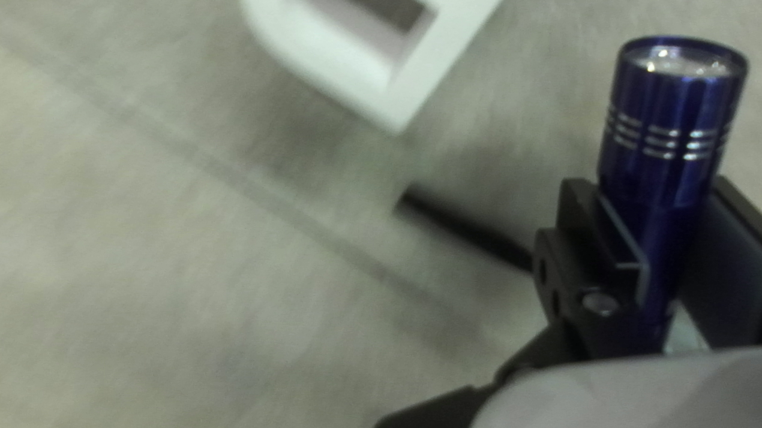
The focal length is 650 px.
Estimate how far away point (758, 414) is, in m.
0.074
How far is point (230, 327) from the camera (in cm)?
24.4
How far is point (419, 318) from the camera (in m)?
0.232
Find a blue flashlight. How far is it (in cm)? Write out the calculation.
Position in the image: (681, 74)
Edges: (598, 174), (703, 204)
Span in the image = √((703 - 598)² + (204 - 174)²) = 109 px
True span ≈ 2.3 cm
Distance = focal length × true span / span in the image = 650 × 2.3 / 109 = 13.7 cm
